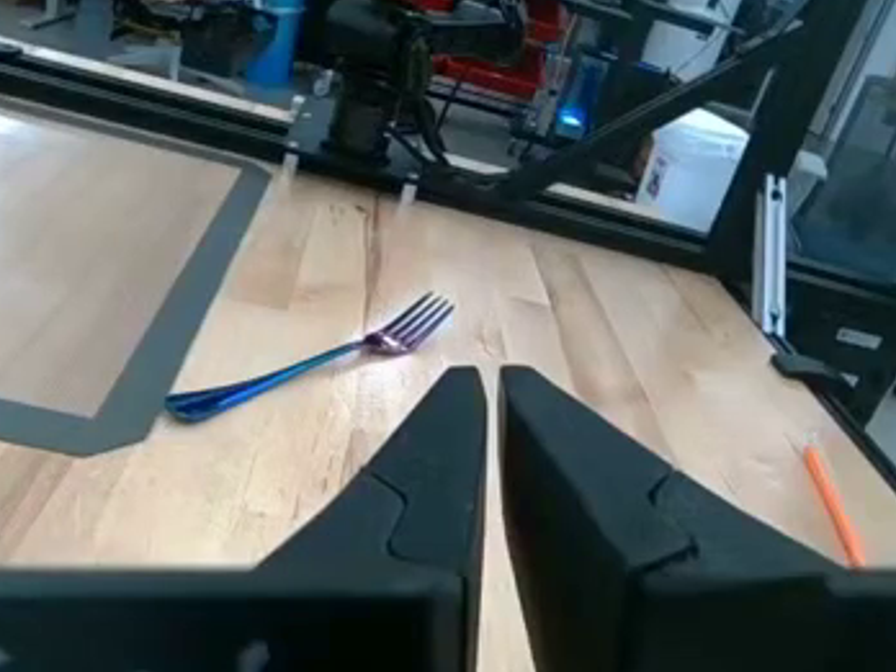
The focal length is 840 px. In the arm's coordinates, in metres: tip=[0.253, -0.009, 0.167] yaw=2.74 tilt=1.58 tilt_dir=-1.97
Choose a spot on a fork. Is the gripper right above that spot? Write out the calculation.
Fork: at (310, 366)
Where the gripper would land: below the picture
Offset right in the picture ~ -0.028 m
Offset up in the picture ~ 0.303 m
Picture right, in the arm's axes = (cos(yaw), sin(yaw)) = (cos(2.74), sin(2.74)) = (-0.920, 0.391)
Picture up, in the arm's axes = (-sin(yaw), cos(yaw)) = (-0.391, -0.920)
Move = offset right * picture right + offset up * picture up = -0.028 * (-0.920, 0.391) + 0.303 * (-0.391, -0.920) = (-0.093, -0.290) m
New position = tip + move = (0.253, -0.009) + (-0.093, -0.290) = (0.160, -0.299) m
Distance to move = sqrt((-0.093)**2 + (-0.290)**2) = 0.305 m
Lined up (within 0.02 m)? 0.305 >= 0.02, so no
